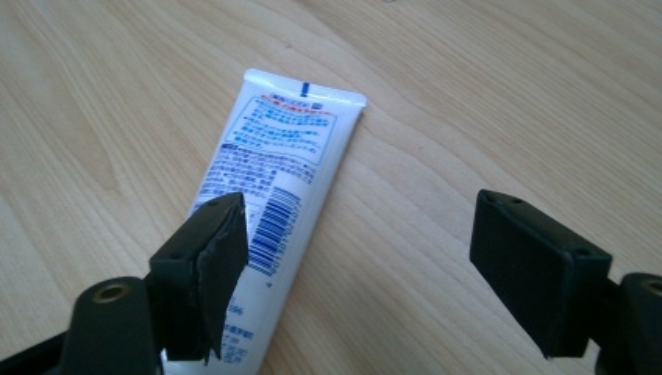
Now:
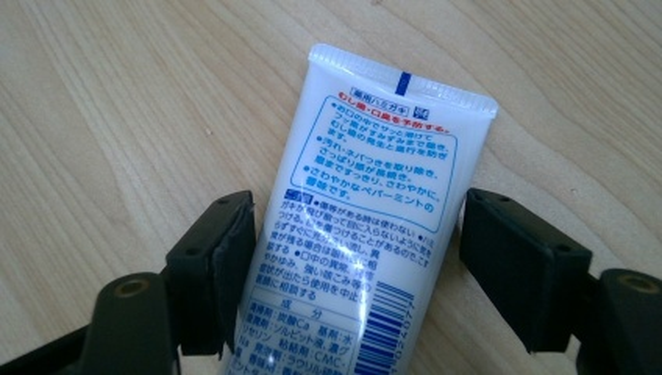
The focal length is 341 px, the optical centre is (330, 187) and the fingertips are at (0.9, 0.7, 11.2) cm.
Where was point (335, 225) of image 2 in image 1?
[250, 159]
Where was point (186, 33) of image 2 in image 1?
[162, 70]
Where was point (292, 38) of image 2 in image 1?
[233, 69]
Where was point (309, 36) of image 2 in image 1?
[244, 67]
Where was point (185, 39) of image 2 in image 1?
[161, 74]
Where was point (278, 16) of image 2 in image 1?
[224, 57]
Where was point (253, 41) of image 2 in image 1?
[207, 73]
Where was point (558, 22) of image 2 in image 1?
[405, 51]
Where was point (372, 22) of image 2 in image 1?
[285, 57]
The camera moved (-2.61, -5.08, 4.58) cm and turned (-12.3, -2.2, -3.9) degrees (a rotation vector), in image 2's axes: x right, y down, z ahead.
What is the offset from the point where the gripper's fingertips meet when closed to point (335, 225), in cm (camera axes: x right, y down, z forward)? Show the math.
Same point in image 1: (250, 159)
Lens distortion: small
With the camera's turn undone = (250, 159) rotated by (12.3, 2.2, 3.9) degrees = (265, 78)
Parallax in y = 78 - 225 = -147 px
Pixels from centre = 78 - 187 = -109 px
Depth = (focal length * move down - pixels from centre * move ahead) / parallax = (341 * (-5.08) - (-109) * 4.58) / (-147) = (-1732.28 - (-499.22)) / (-147) = -1233.06 / (-147) = 8.4 cm
Right of the camera = (x - centre x) * depth / focal length = (335 - 330) * 8.4 / 341 = 0.1 cm
Down from the camera = (y - centre y) * depth / focal length = (225 - 187) * 8.4 / 341 = 0.9 cm
Offset = (right, down, depth) - fingertips = (0.1, 0.9, 8.4) - (0.9, 0.7, 11.2) = (-0.8, 0.2, -2.8) cm
Is that point where the fingertips would close? maybe
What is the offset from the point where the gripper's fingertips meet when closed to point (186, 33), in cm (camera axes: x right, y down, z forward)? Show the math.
Same point in image 1: (162, 70)
Lens distortion: small
With the camera's turn undone = (162, 70) rotated by (12.3, 2.2, 3.9) degrees = (172, -29)
Parallax in y = -29 - 33 = -62 px
Pixels from centre = -29 - 187 = -216 px
Depth = (focal length * move down - pixels from centre * move ahead) / parallax = (341 * (-5.08) - (-216) * 4.58) / (-62) = (-1732.28 - (-989.28)) / (-62) = -743 / (-62) = 12.0 cm
Right of the camera = (x - centre x) * depth / focal length = (186 - 330) * 12.0 / 341 = -5.1 cm
Down from the camera = (y - centre y) * depth / focal length = (33 - 187) * 12.0 / 341 = -5.4 cm
Offset = (right, down, depth) - fingertips = (-5.1, -5.4, 12.0) - (0.9, 0.7, 11.2) = (-6.0, -6.1, 0.8) cm
Is that point where the fingertips would close? no
